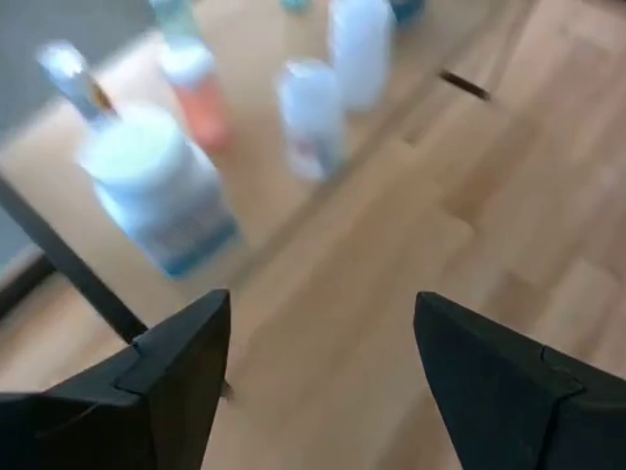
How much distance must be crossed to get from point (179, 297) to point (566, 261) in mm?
333

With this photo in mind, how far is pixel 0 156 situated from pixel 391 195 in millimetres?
320

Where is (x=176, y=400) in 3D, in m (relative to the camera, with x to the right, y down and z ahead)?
(-0.022, 0.027, 0.067)

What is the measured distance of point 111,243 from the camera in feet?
0.779

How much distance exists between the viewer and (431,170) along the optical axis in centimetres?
42.7

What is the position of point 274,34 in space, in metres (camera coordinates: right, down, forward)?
(-0.029, -0.147, 0.310)

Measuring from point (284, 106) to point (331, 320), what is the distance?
8.21 inches

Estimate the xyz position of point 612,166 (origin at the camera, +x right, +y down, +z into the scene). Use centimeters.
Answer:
(28.8, -6.6, 41.9)

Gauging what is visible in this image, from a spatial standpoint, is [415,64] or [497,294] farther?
[497,294]

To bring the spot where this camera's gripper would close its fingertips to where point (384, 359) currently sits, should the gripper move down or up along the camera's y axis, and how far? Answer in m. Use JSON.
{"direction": "down", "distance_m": 0.082}

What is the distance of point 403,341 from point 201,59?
0.263 meters

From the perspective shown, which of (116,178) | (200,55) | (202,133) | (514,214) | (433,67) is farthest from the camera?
(514,214)

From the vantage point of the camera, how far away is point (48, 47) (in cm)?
177.6

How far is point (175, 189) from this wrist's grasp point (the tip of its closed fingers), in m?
0.092

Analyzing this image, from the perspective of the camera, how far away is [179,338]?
75 millimetres

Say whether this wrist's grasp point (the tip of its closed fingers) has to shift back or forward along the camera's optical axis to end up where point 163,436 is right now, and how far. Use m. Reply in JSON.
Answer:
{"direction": "back", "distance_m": 0.048}

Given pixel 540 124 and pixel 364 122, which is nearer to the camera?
pixel 364 122

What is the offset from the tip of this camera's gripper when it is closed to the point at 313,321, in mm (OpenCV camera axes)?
(-5, 55, 256)

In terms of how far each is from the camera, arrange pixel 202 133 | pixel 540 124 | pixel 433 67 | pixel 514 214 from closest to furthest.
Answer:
1. pixel 202 133
2. pixel 433 67
3. pixel 514 214
4. pixel 540 124

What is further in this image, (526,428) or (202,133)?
(202,133)

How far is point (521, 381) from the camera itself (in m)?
0.067

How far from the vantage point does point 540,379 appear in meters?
0.065

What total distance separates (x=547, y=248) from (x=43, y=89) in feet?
6.335

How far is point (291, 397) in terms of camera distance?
0.339 meters

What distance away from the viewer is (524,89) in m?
0.468

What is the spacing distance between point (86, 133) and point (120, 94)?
0.125 feet

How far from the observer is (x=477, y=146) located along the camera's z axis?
0.437 metres
